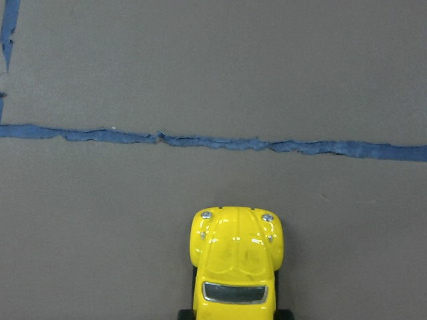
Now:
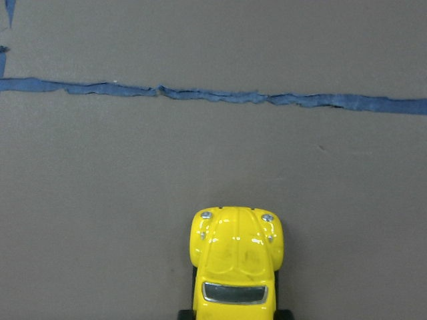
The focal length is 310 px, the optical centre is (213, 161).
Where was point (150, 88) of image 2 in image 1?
[149, 135]
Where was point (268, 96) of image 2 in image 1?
[269, 143]
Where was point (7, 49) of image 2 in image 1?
[4, 95]
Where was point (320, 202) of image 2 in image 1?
[323, 253]
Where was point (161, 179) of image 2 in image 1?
[161, 228]
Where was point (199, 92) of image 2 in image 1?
[198, 139]
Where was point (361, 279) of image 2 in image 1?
out of view
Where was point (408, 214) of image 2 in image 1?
[413, 265]
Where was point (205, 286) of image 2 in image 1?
moved
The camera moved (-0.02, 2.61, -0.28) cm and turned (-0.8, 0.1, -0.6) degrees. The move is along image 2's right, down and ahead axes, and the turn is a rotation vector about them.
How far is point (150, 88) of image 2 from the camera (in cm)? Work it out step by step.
Match in image 1: (149, 135)
Lens distortion: small
With the camera's turn undone = (149, 135) rotated by (0.8, -0.1, 0.6) degrees = (149, 130)
Shift in y = 130 - 88 = 42 px
Pixels from centre = 130 - 161 = -31 px
Depth = (focal length · move down - pixels from centre · move ahead) / shift = (310 · 2.61 - (-31) · (-0.28)) / 42 = (809.1 - 8.68) / 42 = 800.42 / 42 = 19.1 cm
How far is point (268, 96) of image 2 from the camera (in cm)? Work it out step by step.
Match in image 1: (269, 143)
Lens distortion: small
With the camera's turn undone = (269, 143) rotated by (0.8, -0.1, 0.6) degrees = (269, 139)
Shift in y = 139 - 96 = 43 px
Pixels from centre = 139 - 161 = -22 px
Depth = (focal length · move down - pixels from centre · move ahead) / shift = (310 · 2.61 - (-22) · (-0.28)) / 43 = (809.1 - 6.16) / 43 = 802.94 / 43 = 18.7 cm
